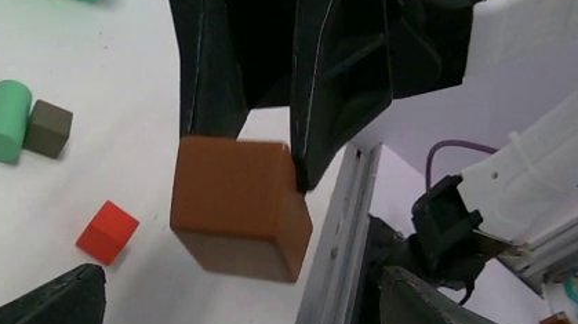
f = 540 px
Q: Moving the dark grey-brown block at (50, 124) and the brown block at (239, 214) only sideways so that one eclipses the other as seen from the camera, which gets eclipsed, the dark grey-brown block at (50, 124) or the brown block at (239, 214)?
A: The dark grey-brown block
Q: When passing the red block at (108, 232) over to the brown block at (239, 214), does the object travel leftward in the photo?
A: No
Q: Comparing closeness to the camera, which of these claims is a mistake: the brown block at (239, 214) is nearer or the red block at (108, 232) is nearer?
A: The red block is nearer
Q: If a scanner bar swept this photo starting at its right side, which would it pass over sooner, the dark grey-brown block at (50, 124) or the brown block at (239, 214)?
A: The brown block
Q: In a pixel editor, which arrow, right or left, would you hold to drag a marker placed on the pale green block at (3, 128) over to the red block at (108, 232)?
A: Right
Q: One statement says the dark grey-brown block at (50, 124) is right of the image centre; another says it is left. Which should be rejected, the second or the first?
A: The first
